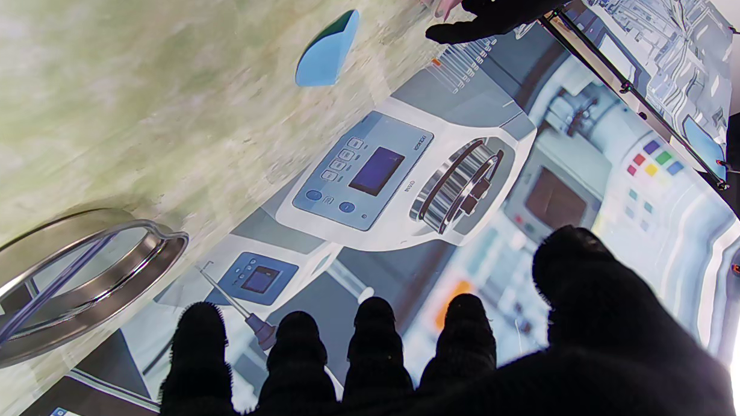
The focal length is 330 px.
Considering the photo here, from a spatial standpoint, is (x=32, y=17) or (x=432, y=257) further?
(x=432, y=257)

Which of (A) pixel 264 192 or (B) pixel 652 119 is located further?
(B) pixel 652 119

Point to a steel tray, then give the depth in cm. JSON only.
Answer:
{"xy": [134, 274], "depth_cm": 29.5}

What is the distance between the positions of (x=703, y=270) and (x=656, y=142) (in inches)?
16.62

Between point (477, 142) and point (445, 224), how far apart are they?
274mm

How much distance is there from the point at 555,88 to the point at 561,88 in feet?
0.08

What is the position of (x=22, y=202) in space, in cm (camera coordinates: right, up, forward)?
(-15.7, 0.2, 14.4)

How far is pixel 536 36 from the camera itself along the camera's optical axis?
1079mm

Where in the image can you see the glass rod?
(49, 292)

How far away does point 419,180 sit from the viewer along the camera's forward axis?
2.465 ft

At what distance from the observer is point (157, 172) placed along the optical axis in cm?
21.6

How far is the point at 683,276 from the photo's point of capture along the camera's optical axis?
0.94m

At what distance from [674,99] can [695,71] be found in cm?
40.1

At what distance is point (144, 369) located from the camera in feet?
1.60

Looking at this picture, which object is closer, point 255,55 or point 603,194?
point 255,55

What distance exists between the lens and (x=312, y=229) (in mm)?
631

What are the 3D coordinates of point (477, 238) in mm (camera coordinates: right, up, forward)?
(243, -70, 746)

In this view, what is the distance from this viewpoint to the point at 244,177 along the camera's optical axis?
372 mm

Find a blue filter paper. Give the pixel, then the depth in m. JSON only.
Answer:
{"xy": [326, 50], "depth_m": 0.281}

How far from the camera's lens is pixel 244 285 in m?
0.56
